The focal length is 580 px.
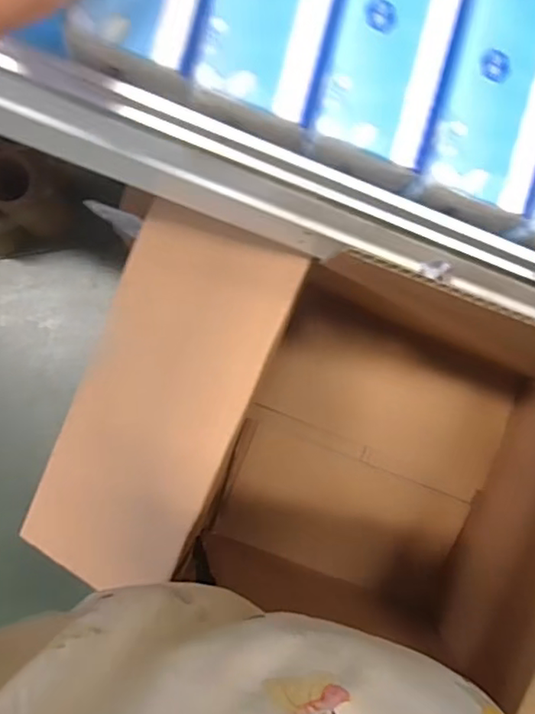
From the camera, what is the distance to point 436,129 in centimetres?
32.2

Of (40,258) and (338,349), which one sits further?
(40,258)

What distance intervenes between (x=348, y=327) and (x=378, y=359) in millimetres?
59

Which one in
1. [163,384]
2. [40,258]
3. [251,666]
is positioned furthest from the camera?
[40,258]

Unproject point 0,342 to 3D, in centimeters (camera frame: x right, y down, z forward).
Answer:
(-52.6, -2.2, 120.8)

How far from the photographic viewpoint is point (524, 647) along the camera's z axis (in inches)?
21.36

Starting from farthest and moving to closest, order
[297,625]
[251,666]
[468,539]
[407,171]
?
[468,539], [407,171], [297,625], [251,666]

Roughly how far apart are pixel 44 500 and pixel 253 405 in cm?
29.4

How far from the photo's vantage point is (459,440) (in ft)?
2.55

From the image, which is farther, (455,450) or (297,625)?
(455,450)

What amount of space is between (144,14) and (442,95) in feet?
0.51

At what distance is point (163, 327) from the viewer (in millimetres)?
548

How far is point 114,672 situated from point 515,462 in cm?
62.1

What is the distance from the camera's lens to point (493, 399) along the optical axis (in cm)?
77.1

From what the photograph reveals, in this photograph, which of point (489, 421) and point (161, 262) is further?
point (489, 421)

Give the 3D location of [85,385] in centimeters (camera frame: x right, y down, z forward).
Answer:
(-17.3, 3.0, 57.5)

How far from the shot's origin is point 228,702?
0.23 metres

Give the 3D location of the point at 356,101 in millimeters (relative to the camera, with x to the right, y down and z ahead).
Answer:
(47, -130, 313)

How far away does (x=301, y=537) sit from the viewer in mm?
779

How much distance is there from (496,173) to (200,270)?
284mm

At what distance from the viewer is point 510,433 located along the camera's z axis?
75.7cm

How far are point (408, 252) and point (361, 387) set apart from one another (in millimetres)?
392

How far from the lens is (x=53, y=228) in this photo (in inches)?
45.98
